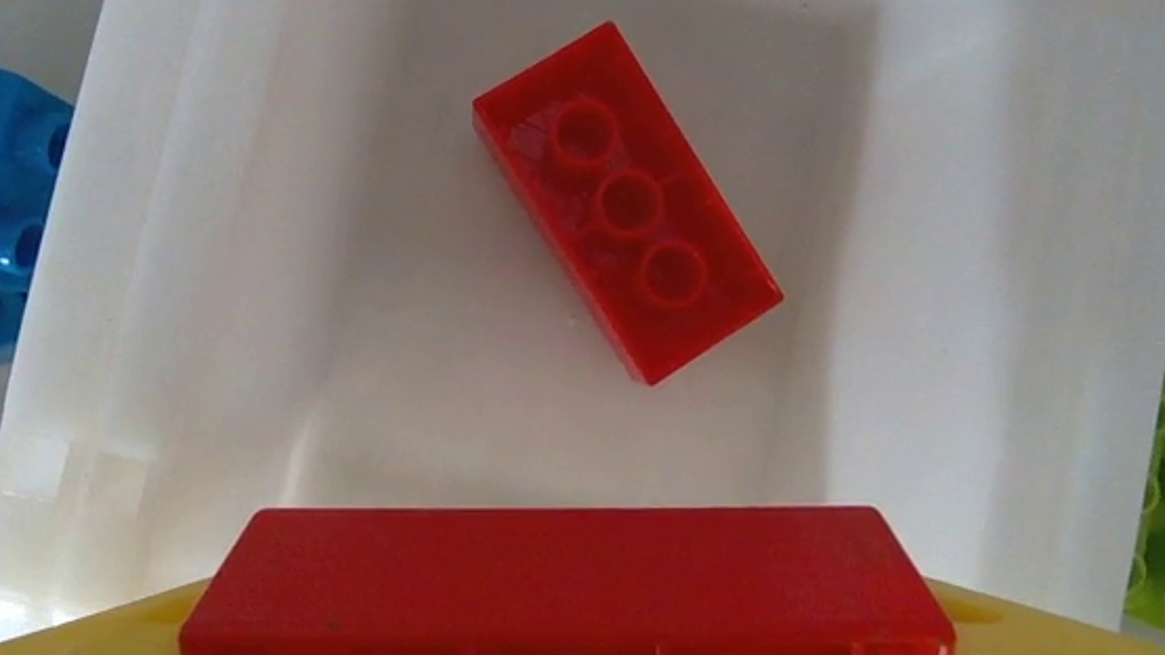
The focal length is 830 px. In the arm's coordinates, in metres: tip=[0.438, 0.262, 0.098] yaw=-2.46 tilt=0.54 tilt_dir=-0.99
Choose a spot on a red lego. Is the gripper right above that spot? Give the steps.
Red lego: pixel (561, 601)
Going straight down, the gripper lands at: (564, 614)
Gap right in the picture ≈ -0.002 m
Gap up in the picture ≈ 0.008 m
Picture right, in the arm's axes = (cos(yaw), sin(yaw)) = (cos(-2.46), sin(-2.46)) = (-0.777, -0.630)
Picture up, in the arm's axes = (-sin(yaw), cos(yaw)) = (0.630, -0.777)
Move = gap right × picture right + gap up × picture up = -0.002 × (-0.777, -0.630) + 0.008 × (0.630, -0.777) = (0.007, -0.005) m
Target = tip + move = (0.438, 0.262) + (0.007, -0.005) = (0.445, 0.257) m
Distance to move = √(0.007² + (-0.005)²) = 0.009 m
Lined up (within 0.02 m)? 0.009 < 0.02, so yes
